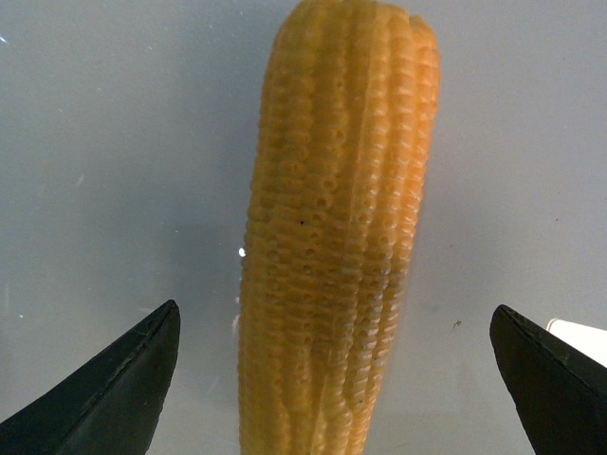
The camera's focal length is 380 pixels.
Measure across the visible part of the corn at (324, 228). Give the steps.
Real size ≈ 4.5 cm
Edge pixels: (247, 220), (413, 239)
Size in the image = sqrt((413 - 247)^2 + (239 - 220)^2) = 167 px
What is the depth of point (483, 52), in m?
0.135
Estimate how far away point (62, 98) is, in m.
0.134
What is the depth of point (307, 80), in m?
0.089
